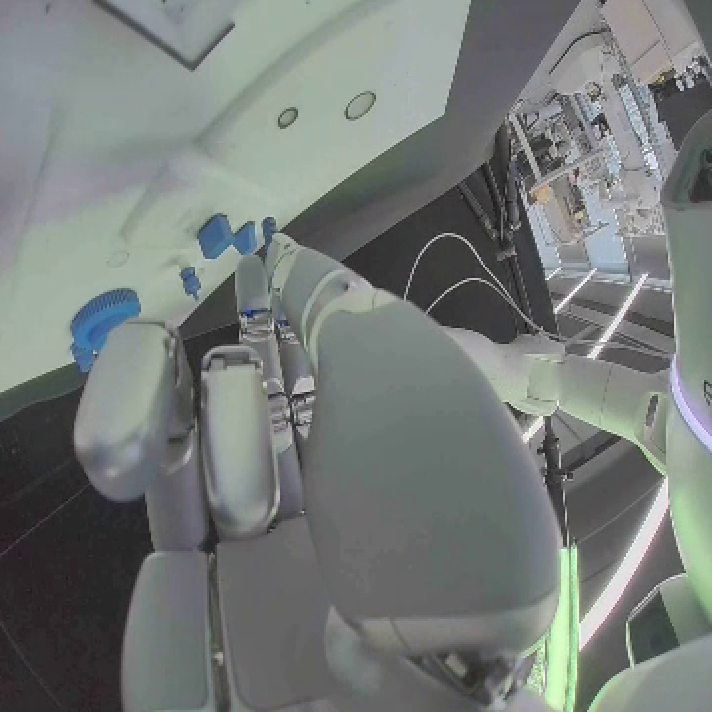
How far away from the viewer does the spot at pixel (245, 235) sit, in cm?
Around 19.6 cm

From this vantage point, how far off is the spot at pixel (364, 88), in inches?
Around 5.1 in

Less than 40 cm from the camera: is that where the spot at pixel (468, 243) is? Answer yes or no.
No

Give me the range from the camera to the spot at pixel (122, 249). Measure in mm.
Around 122 mm

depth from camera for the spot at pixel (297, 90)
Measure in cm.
Around 10.4 cm

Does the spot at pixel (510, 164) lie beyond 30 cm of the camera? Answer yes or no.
Yes

